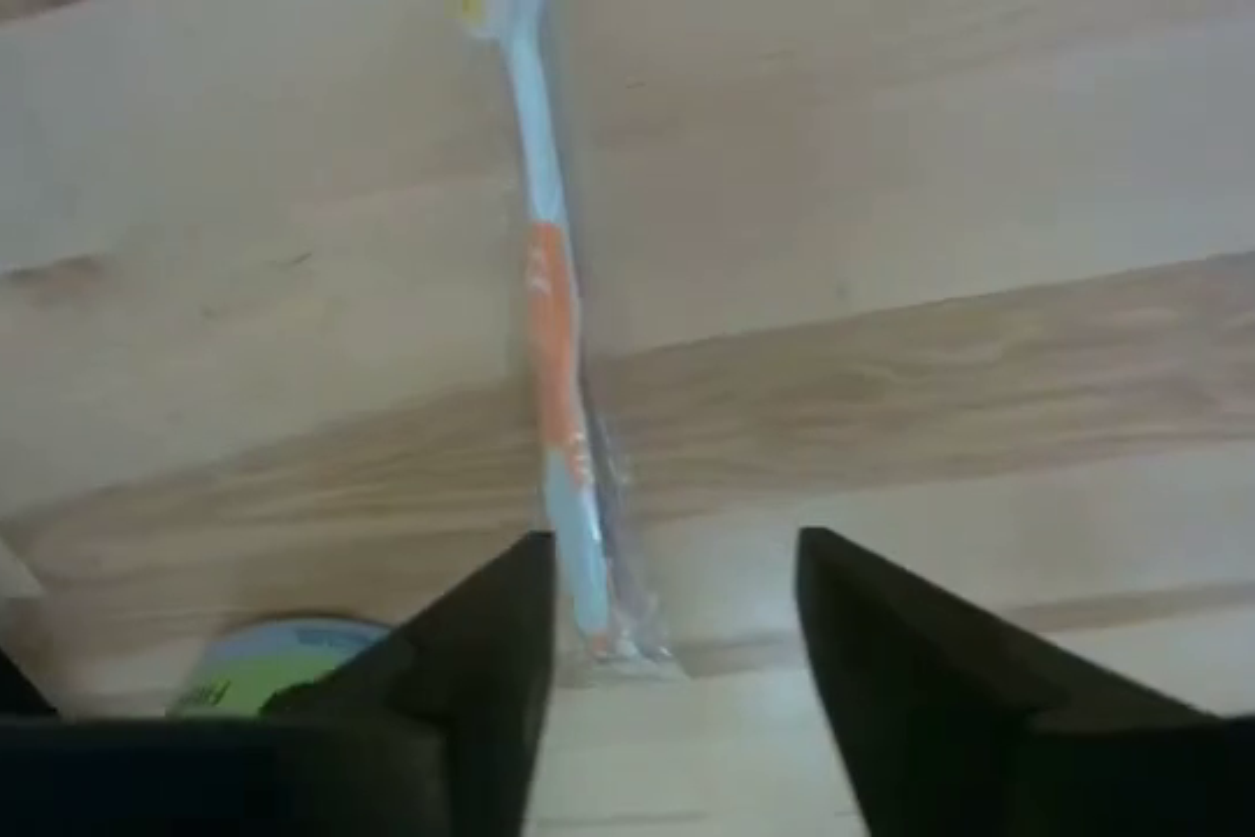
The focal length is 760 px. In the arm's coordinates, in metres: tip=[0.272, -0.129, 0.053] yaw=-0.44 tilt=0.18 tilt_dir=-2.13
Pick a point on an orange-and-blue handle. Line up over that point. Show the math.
Orange-and-blue handle: pixel (554, 349)
Where the gripper would land: (669, 363)
Offset right in the image ~ -0.025 m
Offset up in the image ~ 0.004 m
Image right, in the arm's axes = (cos(yaw), sin(yaw)) = (cos(-0.44), sin(-0.44)) = (0.905, -0.426)
Image up, in the arm's axes = (-sin(yaw), cos(yaw)) = (0.426, 0.905)
Move = offset right * image right + offset up * image up = -0.025 * (0.905, -0.426) + 0.004 * (0.426, 0.905) = (-0.021, 0.014) m
Target = tip + move = (0.272, -0.129) + (-0.021, 0.014) = (0.251, -0.115) m
Distance to move = sqrt((-0.021)**2 + 0.014**2) = 0.025 m
Already lined up (within 0.02 m)? 0.025 >= 0.02, so no
